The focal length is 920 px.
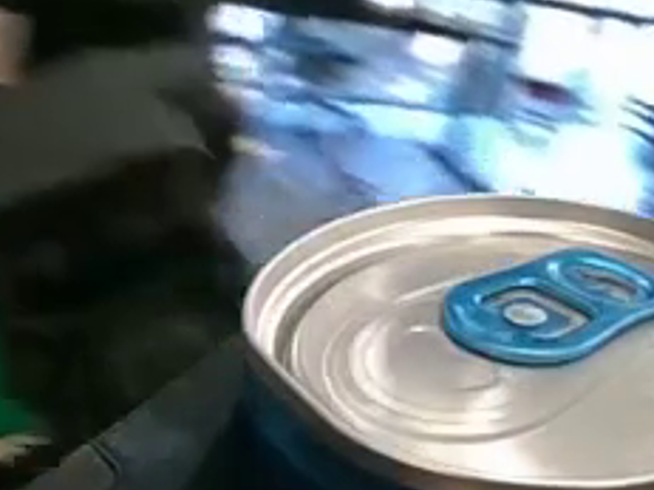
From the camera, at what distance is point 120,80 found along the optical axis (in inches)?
9.61

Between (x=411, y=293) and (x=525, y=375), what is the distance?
1.5 cm

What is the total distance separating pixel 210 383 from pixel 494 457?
32 mm

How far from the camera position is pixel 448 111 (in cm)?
426.3

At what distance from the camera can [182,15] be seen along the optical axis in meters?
0.253

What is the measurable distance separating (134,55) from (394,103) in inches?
159.58

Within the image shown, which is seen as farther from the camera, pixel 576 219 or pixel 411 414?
pixel 576 219

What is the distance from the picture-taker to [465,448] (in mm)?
69

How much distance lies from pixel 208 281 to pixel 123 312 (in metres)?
0.021

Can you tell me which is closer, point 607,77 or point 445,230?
point 445,230

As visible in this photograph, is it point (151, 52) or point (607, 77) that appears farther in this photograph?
point (607, 77)

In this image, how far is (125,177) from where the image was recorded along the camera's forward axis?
22.5 centimetres

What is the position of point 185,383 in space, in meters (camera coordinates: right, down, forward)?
(-0.013, 0.013, 0.090)

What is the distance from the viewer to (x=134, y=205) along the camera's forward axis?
226 mm

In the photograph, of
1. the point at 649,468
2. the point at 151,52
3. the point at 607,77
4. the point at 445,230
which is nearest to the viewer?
the point at 649,468

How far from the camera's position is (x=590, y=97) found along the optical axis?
4.243 m

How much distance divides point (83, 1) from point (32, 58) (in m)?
0.021

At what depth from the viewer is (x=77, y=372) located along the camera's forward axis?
9.09 inches

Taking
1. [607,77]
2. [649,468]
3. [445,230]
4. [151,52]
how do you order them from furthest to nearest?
[607,77] > [151,52] > [445,230] > [649,468]

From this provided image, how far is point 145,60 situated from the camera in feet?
0.819

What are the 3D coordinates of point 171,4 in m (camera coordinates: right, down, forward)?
(-0.041, -0.064, 0.249)

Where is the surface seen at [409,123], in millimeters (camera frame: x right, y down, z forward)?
(392, -571, 4262)
